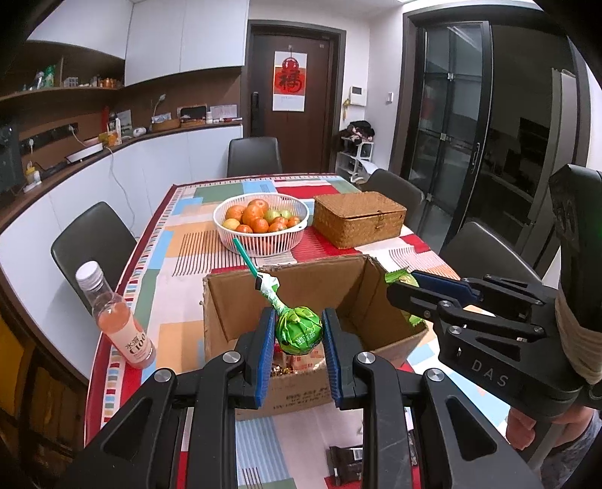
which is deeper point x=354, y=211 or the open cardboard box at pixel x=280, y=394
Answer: point x=354, y=211
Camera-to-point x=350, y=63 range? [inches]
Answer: 66.4 inches
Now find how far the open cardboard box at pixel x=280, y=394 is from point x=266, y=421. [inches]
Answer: 4.2 inches
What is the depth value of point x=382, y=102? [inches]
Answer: 68.0 inches
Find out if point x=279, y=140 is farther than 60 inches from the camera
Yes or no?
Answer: yes
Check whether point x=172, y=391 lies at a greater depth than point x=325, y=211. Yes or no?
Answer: no
